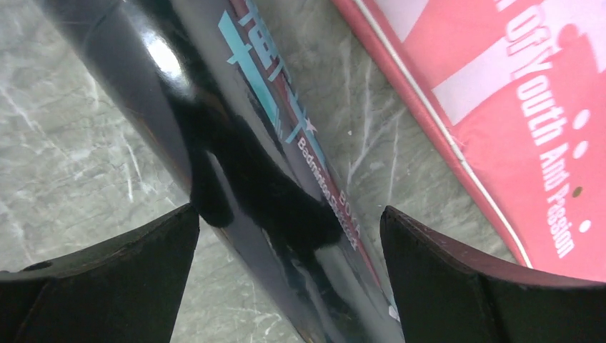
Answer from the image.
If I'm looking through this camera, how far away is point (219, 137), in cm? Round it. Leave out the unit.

11

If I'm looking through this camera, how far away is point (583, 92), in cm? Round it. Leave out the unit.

17

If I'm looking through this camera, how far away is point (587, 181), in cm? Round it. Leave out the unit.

21

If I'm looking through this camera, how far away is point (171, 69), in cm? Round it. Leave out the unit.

10

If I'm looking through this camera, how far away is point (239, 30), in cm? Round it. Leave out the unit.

10

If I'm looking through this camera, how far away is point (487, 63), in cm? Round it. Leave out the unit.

16

